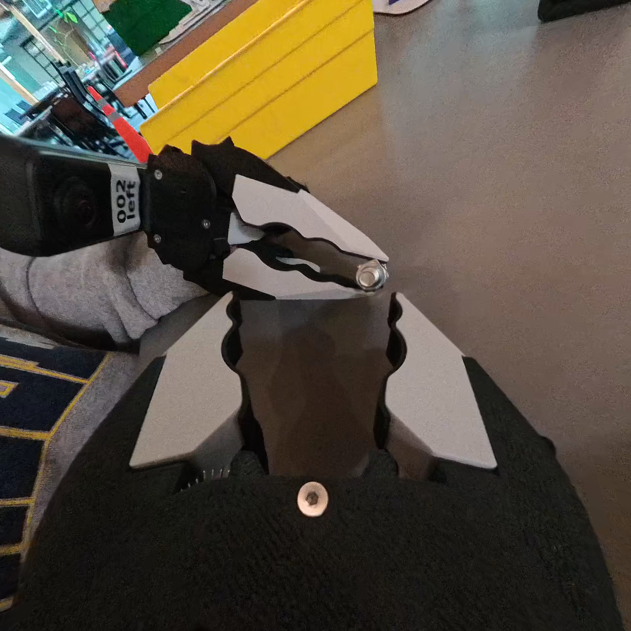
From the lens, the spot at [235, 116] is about 11.9 inches away.
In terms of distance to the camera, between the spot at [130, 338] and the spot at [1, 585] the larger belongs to the spot at [130, 338].
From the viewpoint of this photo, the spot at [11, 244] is 4.1 inches away.
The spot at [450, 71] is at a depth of 11.1 inches.
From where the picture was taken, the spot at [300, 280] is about 6.5 inches away.
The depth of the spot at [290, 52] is 10.9 inches.
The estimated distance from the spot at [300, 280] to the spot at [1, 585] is 8.5 inches.
